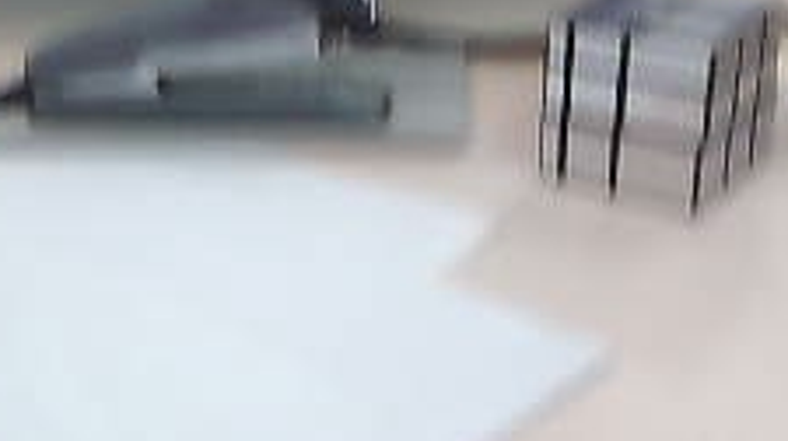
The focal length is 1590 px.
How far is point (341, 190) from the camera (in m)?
0.535
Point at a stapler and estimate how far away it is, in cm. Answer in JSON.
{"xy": [267, 50], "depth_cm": 57.5}
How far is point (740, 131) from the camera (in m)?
0.515
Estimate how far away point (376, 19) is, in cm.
64.1
